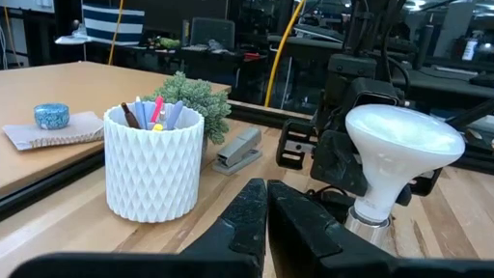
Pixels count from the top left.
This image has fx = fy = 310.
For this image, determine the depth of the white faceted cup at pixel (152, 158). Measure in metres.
0.34 metres

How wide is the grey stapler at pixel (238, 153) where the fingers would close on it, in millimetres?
50 millimetres

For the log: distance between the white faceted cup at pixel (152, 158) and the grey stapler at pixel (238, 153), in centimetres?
22 centimetres

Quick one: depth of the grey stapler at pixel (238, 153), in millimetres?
533 millimetres

